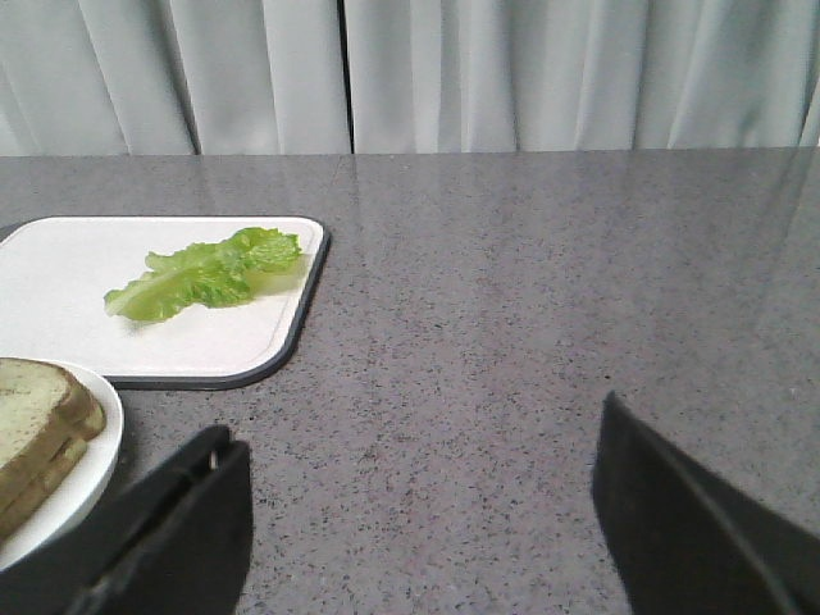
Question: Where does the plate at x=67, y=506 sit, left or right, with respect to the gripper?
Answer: Left

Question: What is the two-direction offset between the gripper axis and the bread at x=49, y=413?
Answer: 0.203 m left, 0.116 m down

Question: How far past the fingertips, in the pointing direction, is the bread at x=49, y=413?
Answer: Around 0.209 m

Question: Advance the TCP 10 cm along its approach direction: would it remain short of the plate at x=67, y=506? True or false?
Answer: True

